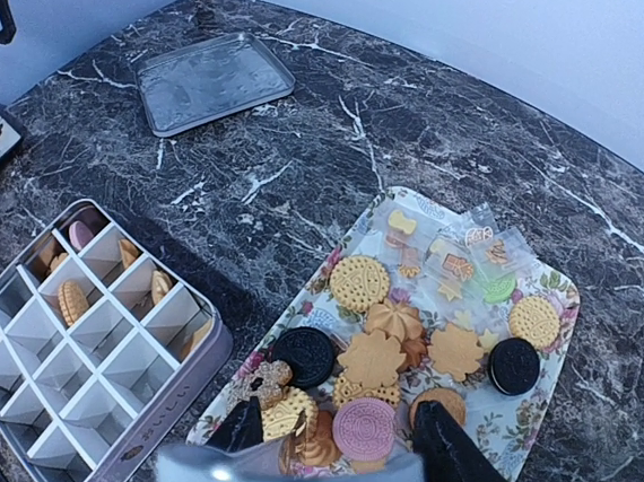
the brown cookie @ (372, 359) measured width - 0.036 m.
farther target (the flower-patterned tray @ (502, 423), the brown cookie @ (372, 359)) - The brown cookie.
